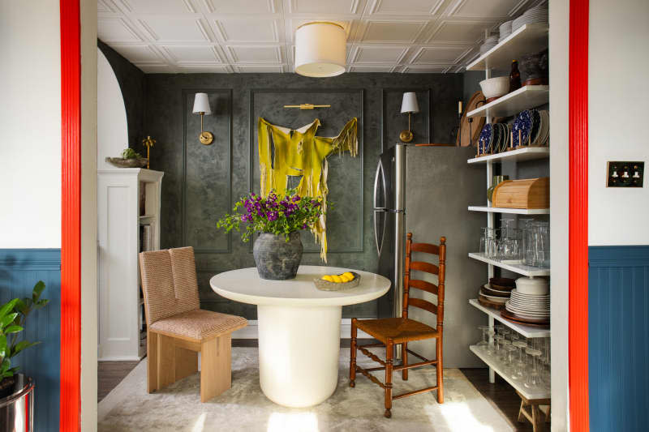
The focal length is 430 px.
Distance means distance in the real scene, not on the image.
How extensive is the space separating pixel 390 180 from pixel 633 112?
180 cm

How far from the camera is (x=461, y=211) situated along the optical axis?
3301mm

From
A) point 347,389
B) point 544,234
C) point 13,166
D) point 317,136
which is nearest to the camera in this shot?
point 13,166

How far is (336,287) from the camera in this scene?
7.83 ft

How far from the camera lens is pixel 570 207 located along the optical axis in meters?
1.91

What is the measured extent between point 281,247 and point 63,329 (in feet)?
3.86

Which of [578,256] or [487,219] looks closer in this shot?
[578,256]

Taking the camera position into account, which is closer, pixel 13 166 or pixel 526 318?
pixel 13 166

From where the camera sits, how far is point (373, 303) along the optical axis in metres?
4.29

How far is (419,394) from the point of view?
2.83m

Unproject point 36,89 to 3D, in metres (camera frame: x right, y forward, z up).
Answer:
(-1.26, 1.87, 0.55)

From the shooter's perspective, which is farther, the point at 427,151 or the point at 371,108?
the point at 371,108

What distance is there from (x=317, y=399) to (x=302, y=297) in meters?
0.78

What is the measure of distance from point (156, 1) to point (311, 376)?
251cm

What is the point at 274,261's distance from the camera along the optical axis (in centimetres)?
261

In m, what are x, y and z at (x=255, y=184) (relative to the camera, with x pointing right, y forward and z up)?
(-0.68, 4.24, 0.31)

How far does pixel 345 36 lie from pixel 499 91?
1.17 m

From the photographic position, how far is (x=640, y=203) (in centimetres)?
192

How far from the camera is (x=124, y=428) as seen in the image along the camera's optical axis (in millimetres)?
2371

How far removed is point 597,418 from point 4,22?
3.13 m

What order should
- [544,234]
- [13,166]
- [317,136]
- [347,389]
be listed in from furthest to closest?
[317,136], [347,389], [544,234], [13,166]

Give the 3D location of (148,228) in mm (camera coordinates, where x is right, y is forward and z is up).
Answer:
(-1538, 3732, -106)

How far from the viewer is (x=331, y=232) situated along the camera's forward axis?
4254 millimetres
